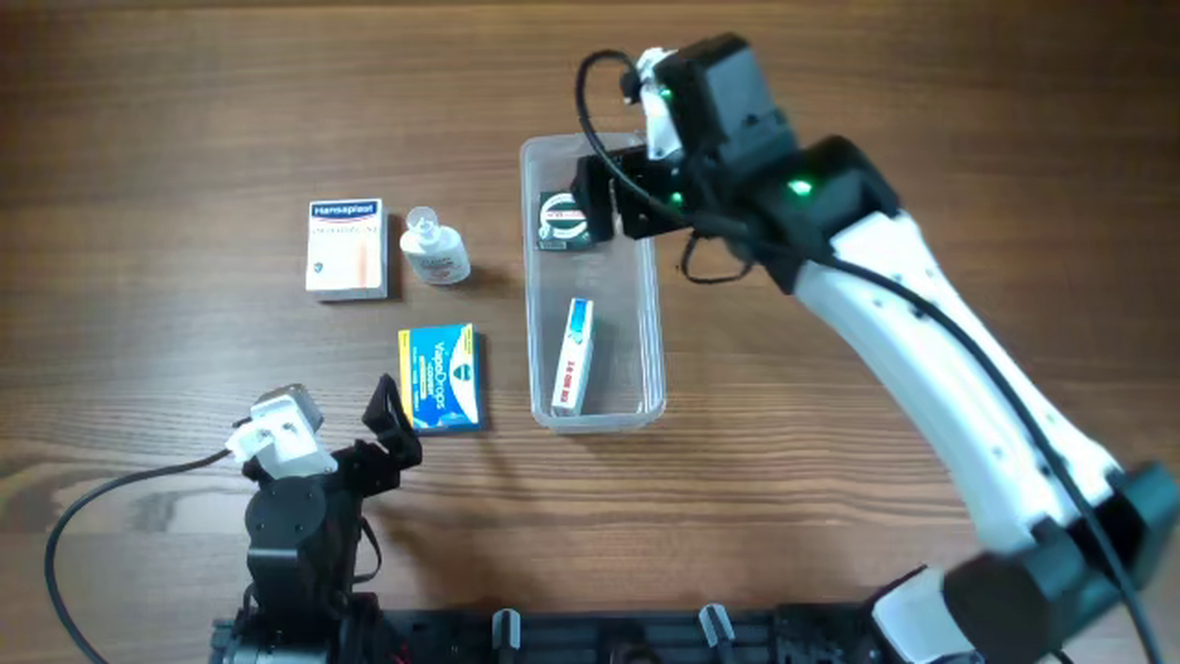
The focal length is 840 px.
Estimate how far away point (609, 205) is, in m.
0.643
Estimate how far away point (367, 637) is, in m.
0.695
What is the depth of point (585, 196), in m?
0.637
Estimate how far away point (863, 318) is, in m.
0.456
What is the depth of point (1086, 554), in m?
0.449
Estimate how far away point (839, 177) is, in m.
0.476
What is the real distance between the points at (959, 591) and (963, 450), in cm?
9.1
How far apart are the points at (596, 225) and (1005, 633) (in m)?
0.382
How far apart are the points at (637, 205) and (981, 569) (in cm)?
33.8
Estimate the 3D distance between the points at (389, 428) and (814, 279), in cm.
40.2
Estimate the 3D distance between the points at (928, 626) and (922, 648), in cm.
4.4
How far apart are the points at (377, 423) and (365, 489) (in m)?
0.067
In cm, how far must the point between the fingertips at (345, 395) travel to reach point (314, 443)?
8.2
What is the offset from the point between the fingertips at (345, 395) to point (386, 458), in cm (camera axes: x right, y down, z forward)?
5.1, 5.1, -5.2
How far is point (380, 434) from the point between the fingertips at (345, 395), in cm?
9.0
